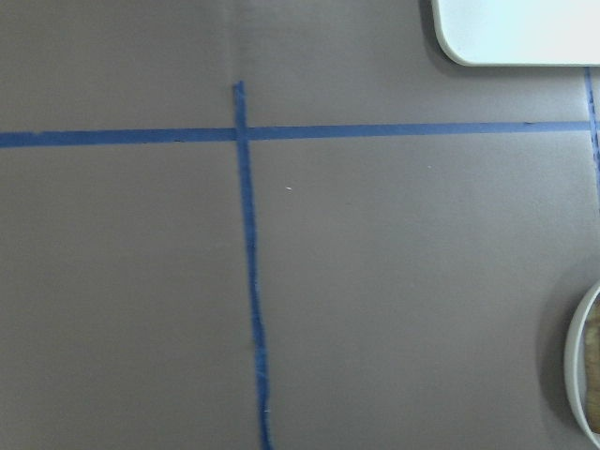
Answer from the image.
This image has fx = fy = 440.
viewer distance to the spot at (340, 237): 358 mm
measured depth of the spot at (506, 186): 431 mm
depth to the spot at (238, 150): 328 mm
straight-line distance the spot at (144, 348) to the spot at (506, 186): 359 mm
nearer of the spot at (144, 348) and the spot at (349, 156): The spot at (144, 348)
the spot at (109, 254) depth value: 292 mm
viewer distance to the spot at (200, 276): 313 mm
